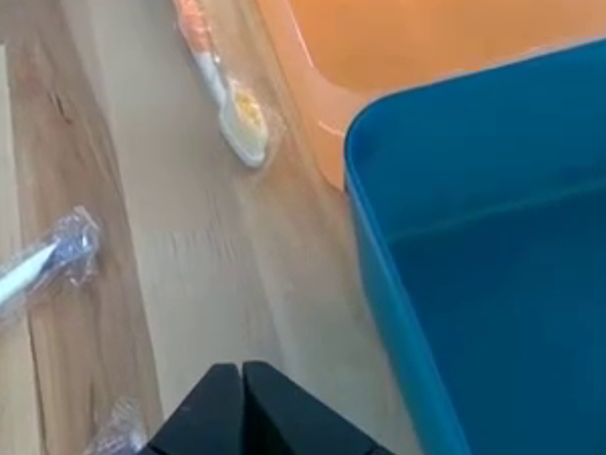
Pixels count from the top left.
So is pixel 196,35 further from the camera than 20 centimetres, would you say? yes
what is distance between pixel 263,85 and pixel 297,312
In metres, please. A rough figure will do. 0.10 metres
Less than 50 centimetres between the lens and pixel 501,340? yes
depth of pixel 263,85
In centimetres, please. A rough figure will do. 28 centimetres
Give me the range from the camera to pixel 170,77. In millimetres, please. 285 millimetres
